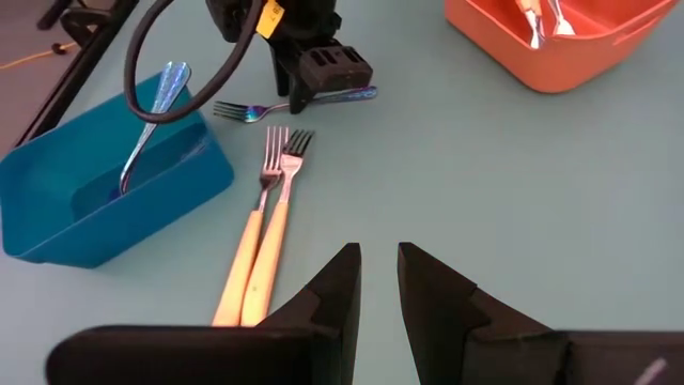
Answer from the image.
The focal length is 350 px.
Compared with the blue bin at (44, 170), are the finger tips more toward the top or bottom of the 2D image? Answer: bottom
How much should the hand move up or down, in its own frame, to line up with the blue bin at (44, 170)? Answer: down by 0.039 m
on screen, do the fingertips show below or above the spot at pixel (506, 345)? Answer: above
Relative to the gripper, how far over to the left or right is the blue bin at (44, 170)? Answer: left by 0.315 m
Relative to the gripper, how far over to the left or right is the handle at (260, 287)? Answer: left by 0.079 m
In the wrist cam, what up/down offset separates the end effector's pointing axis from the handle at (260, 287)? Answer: down by 0.108 m
